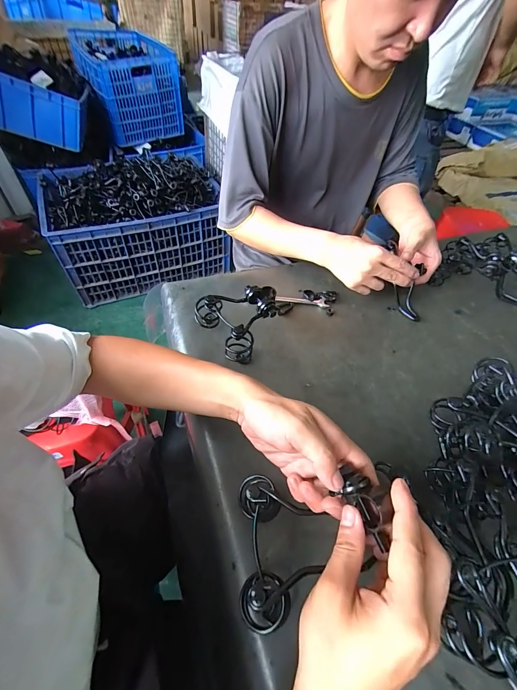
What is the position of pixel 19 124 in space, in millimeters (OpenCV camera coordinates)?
(-1123, -1032, 1386)

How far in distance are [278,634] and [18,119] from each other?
6.745 feet

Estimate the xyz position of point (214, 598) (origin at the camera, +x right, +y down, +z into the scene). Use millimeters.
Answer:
(-54, 311, 371)

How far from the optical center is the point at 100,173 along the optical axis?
1.310 metres

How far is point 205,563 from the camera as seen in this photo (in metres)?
0.395

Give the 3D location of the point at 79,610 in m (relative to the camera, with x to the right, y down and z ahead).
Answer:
(-0.214, 0.316, 0.356)

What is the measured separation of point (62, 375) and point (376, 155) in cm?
75.4

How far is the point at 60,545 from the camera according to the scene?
0.377 m

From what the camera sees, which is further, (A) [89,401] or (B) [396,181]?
(B) [396,181]

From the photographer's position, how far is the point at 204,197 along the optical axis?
146.7 cm

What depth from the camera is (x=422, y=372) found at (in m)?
0.507

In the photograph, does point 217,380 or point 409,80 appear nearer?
point 217,380

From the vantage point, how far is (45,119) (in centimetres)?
139.5

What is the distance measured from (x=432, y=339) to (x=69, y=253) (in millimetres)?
1371

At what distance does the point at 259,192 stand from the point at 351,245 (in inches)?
8.72

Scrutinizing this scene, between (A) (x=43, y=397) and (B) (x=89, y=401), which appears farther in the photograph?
(B) (x=89, y=401)

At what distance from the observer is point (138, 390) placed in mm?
365

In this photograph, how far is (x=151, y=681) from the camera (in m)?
0.333

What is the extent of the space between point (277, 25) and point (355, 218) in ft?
1.349

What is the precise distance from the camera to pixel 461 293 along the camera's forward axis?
0.647 meters

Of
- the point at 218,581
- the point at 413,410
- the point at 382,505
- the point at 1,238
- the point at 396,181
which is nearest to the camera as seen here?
the point at 382,505

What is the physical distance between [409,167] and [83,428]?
3.173 ft

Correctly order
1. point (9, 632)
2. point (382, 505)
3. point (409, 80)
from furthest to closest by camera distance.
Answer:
point (409, 80) > point (9, 632) > point (382, 505)
